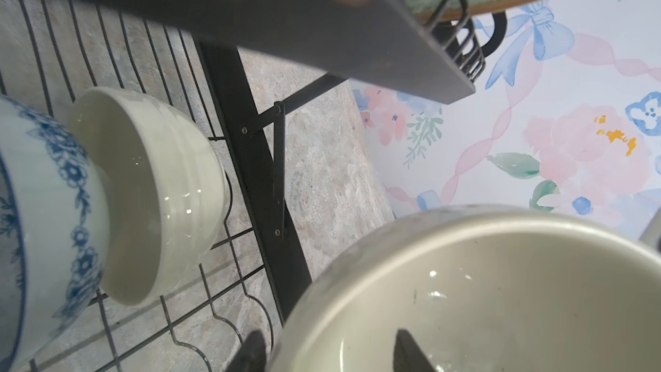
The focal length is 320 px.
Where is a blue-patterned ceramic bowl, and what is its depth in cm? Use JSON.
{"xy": [34, 263], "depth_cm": 10.4}
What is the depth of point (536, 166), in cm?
59.6
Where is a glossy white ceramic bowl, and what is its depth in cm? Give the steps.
Location: (154, 156)
Edges: (134, 93), (174, 285)
Size in pixels = √((174 - 134)² + (285 - 93)²) = 196 px
Physical size ≈ 9.5 cm
Depth = focal length × physical size / size in pixels = 320 × 9.5 / 196 = 15.5 cm
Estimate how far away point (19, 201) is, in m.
0.102
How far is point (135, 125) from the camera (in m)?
0.148
